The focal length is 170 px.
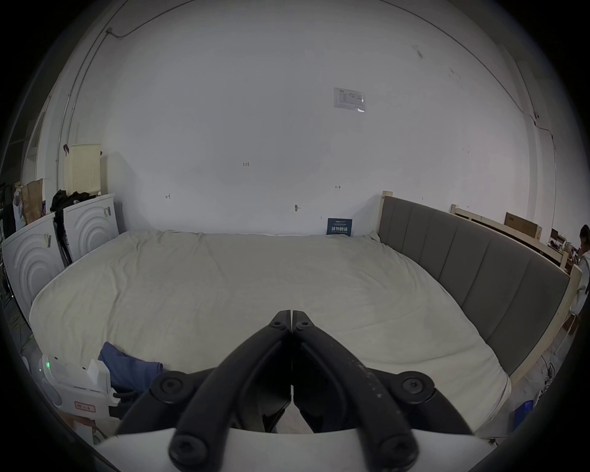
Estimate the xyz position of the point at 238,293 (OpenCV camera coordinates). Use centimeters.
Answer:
(-18.5, 18.7, 53.7)

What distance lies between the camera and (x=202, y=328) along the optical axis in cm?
37.7

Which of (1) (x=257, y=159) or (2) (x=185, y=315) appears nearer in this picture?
(2) (x=185, y=315)

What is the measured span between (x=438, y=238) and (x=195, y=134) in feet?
4.944

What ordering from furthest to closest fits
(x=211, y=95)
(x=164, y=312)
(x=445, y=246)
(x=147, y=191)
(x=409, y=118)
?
(x=147, y=191)
(x=409, y=118)
(x=211, y=95)
(x=445, y=246)
(x=164, y=312)

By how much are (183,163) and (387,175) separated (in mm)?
1458

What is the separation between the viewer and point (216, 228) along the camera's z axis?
116.2cm

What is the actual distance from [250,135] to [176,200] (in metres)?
0.713

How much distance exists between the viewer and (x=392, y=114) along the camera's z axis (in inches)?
36.75

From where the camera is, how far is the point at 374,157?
104.4 centimetres

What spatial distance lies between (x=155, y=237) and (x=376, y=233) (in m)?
1.484

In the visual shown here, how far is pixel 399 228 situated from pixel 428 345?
671 millimetres

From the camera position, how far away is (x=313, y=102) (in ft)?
3.010

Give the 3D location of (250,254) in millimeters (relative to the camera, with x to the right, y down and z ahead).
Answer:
(-213, 87, 813)

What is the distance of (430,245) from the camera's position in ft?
1.957

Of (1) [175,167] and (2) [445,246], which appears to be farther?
(1) [175,167]

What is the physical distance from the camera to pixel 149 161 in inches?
38.30

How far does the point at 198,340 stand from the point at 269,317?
0.661 ft

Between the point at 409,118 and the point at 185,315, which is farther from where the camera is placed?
the point at 409,118

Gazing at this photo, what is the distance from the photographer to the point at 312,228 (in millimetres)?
1191

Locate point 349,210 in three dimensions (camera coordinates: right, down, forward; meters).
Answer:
(0.377, -0.184, 1.158)

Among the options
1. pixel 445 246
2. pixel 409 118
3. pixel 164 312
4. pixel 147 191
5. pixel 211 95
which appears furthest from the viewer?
pixel 147 191

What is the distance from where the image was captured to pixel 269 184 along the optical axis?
1.089 m
